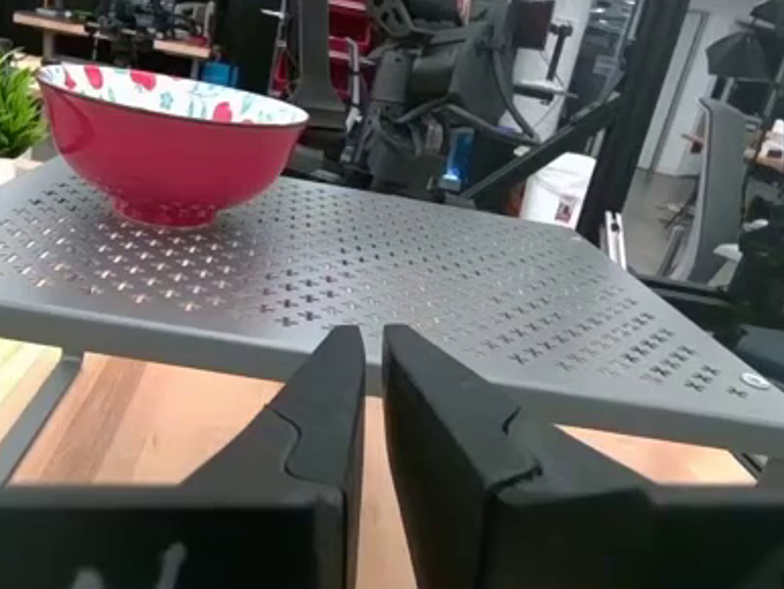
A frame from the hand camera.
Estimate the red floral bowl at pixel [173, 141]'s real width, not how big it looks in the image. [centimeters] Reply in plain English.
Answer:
The width of the red floral bowl at pixel [173, 141] is 9.1 centimeters.
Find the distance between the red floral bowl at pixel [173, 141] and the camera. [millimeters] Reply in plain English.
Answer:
The red floral bowl at pixel [173, 141] has a depth from the camera of 242 millimeters.
